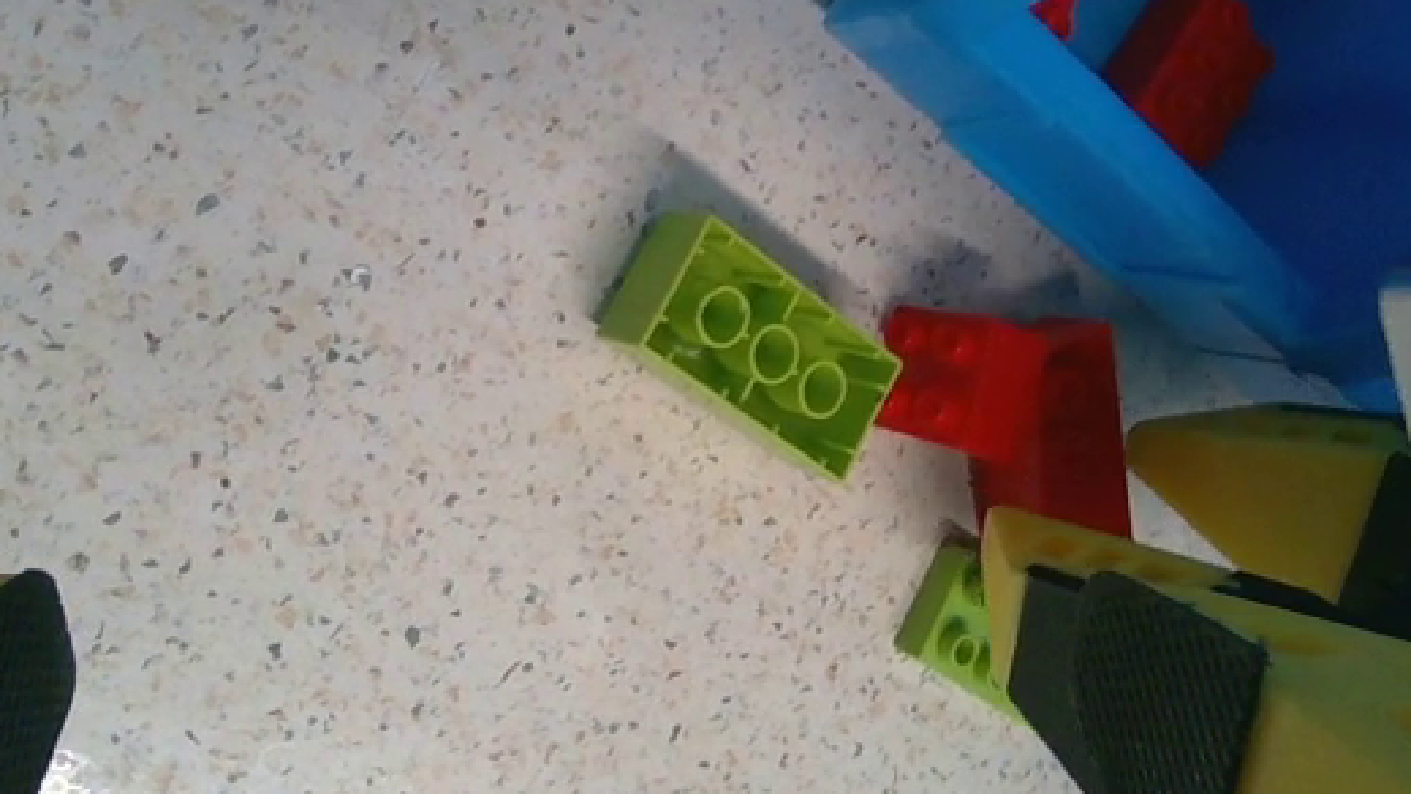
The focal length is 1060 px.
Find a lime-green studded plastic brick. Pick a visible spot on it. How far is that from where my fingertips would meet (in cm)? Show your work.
Where the fingertips would meet: at (571, 634), depth ~ 9.3 cm
Lime-green studded plastic brick: at (705, 308), depth ~ 22.7 cm
Forward = object depth - fingertip depth = 22.7 - 9.3 = 13.4 cm
Right of the fingertips ~ 3.1 cm
Down from the fingertips ~ -2.1 cm
Straight-line distance = sqrt(forward**2 + right**2 + down**2) = sqrt(13.4**2 + 3.1**2 + (-2.1)**2) = 13.9 cm
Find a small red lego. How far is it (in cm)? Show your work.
Location: (1189, 69)
Opposite edges: (1143, 13), (1246, 110)
Apparent span = sqrt((1246 - 1143)**2 + (110 - 13)**2) = 141 px
Actual span ~ 3.9 cm
Distance from the camera = focal length * actual span / apparent span = 1060 * 3.9 / 141 = 29.3 cm
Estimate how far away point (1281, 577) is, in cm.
26.1
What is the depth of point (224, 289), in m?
0.20
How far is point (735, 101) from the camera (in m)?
0.24
